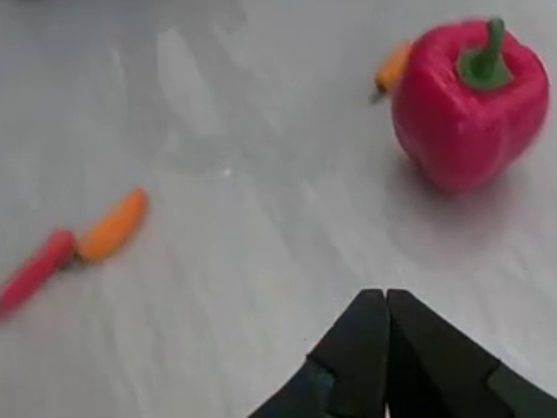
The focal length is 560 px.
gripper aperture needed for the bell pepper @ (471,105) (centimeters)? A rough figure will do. Just about 8 centimeters.
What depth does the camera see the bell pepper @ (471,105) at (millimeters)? Maybe 264 millimeters.
